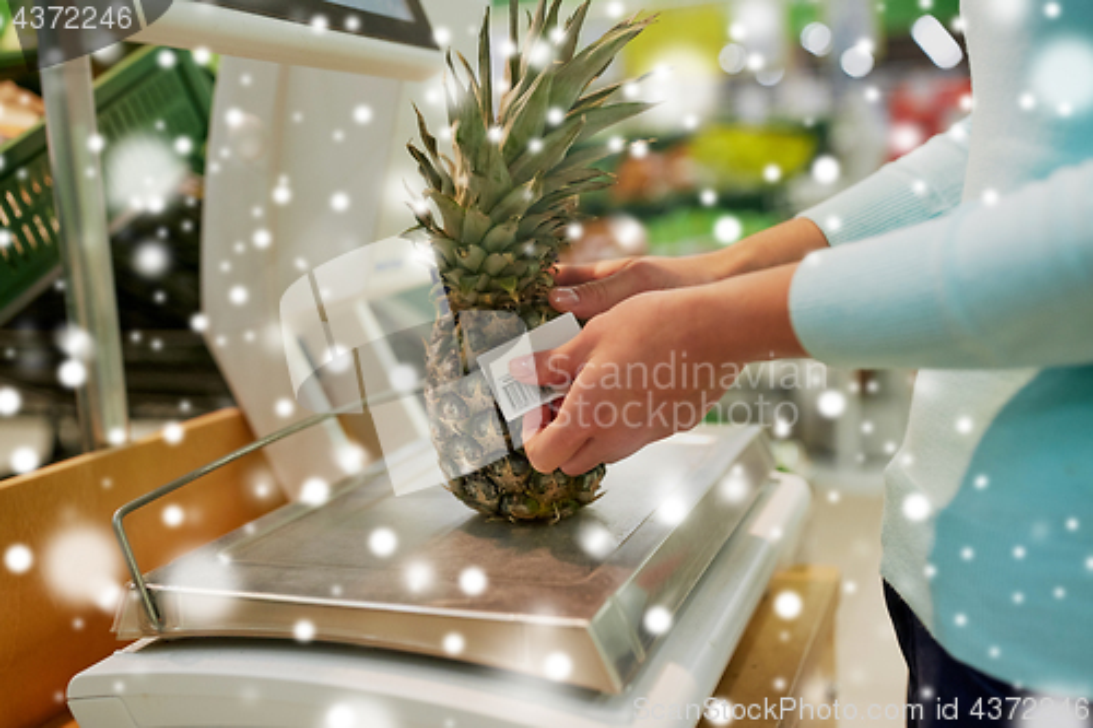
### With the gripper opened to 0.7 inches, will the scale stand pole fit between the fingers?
No

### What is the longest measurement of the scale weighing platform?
17 inches

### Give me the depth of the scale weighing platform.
22 inches

